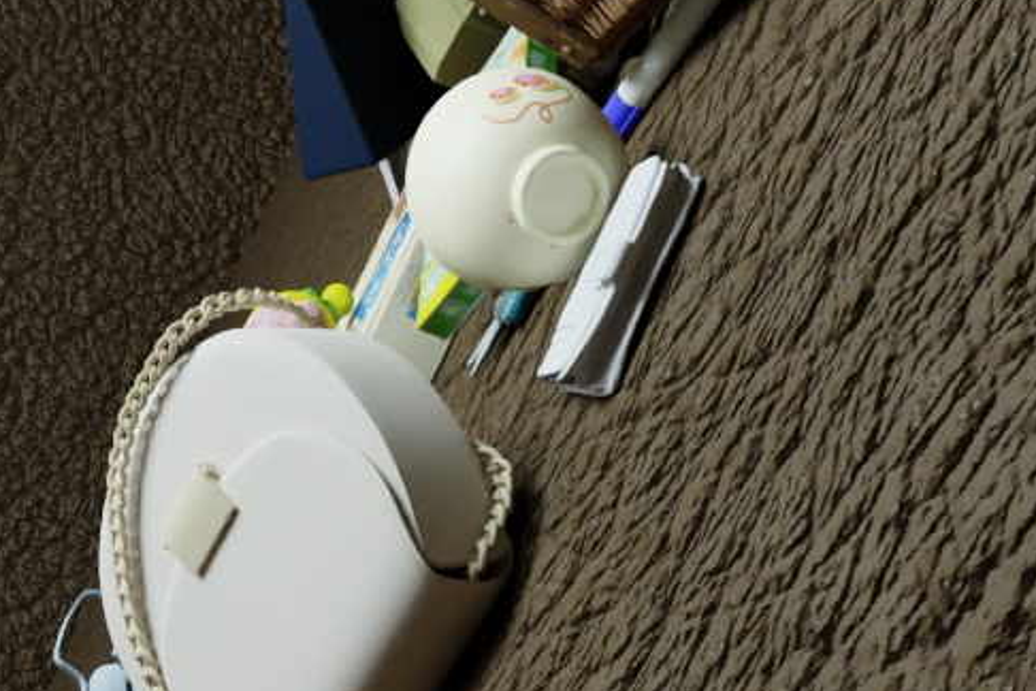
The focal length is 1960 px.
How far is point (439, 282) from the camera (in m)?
1.172
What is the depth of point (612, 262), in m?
0.911
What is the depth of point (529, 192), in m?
0.950
